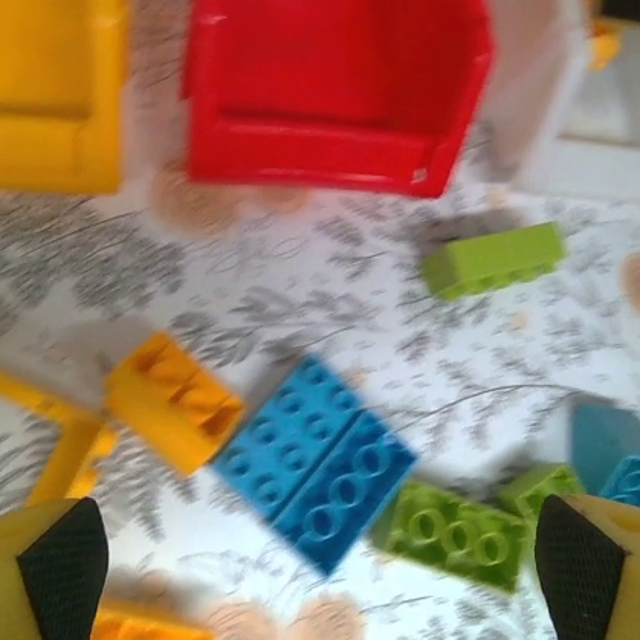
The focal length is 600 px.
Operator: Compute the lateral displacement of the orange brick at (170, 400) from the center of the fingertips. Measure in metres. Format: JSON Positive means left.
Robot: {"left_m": 0.054}
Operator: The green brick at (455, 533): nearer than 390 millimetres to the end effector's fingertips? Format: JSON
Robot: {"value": true}
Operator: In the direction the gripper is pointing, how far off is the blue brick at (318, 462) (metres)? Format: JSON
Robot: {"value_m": 0.120}
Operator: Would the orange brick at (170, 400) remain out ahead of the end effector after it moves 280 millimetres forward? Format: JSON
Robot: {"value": false}
